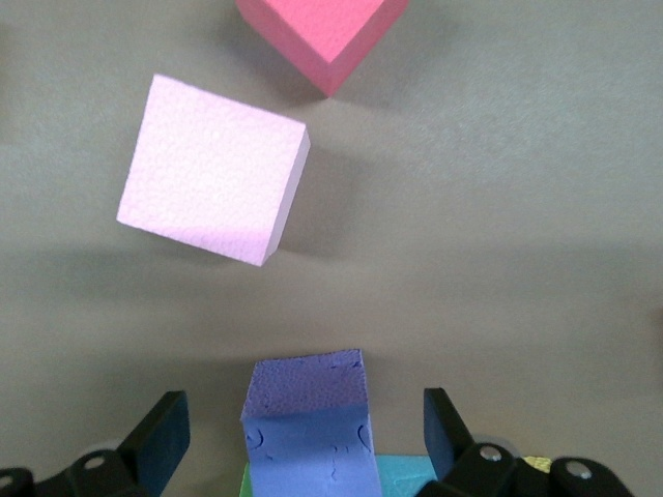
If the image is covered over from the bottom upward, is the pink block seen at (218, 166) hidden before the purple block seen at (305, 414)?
No
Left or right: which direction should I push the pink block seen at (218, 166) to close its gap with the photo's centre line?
Right
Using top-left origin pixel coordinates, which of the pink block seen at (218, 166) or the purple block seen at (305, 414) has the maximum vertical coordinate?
The purple block
